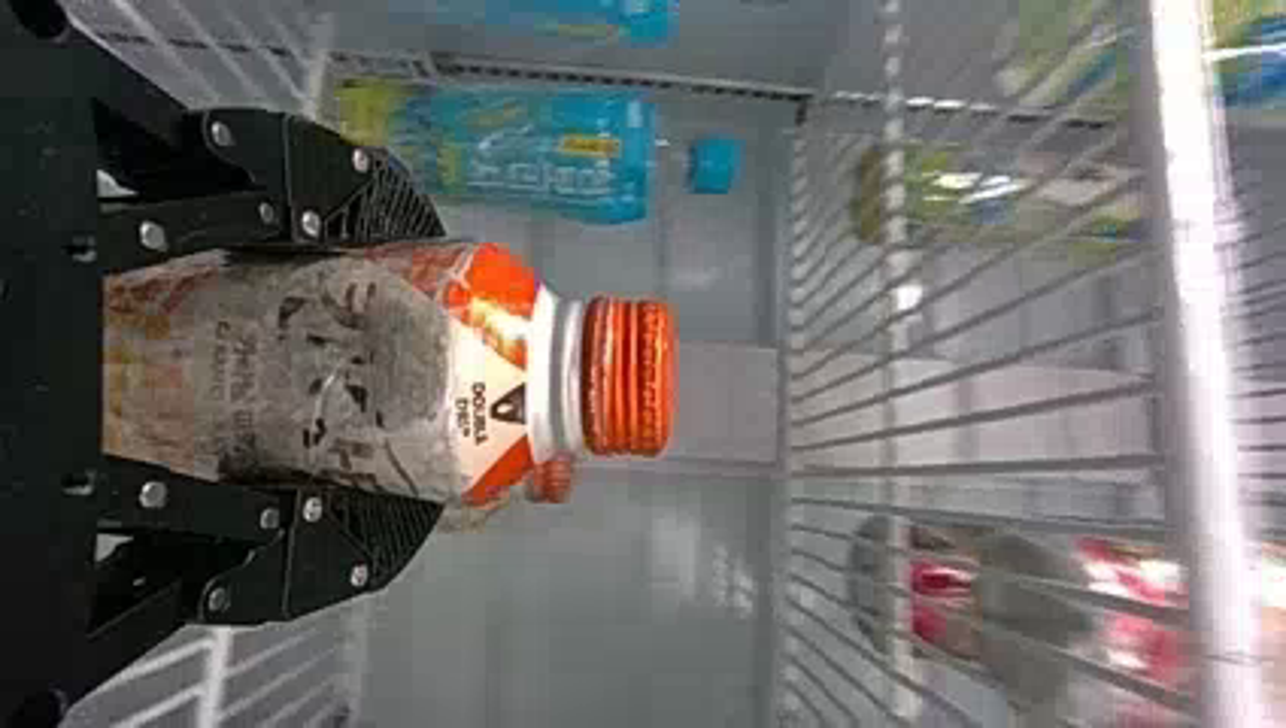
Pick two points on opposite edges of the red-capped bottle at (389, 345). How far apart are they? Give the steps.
Actual size ≈ 5.5 cm
Endpoints: (389, 247), (389, 489)
Size in pixels = 489 - 247 = 242 px
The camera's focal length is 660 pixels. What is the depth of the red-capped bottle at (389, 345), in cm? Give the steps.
Distance = focal length · actual size / size in pixels = 660 · 5.5 / 242 = 15.0 cm
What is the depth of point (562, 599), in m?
0.460
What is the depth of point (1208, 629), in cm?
13.0
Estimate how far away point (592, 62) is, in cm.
47.0
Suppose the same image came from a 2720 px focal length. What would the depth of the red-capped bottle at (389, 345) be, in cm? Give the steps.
Distance = focal length · actual size / size in pixels = 2720 · 5.5 / 242 = 61.8 cm
